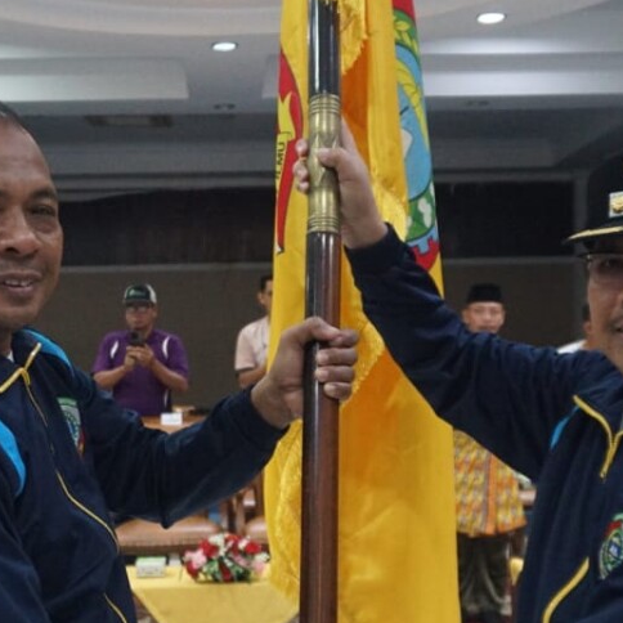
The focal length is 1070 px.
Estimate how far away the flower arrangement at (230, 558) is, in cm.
473.8
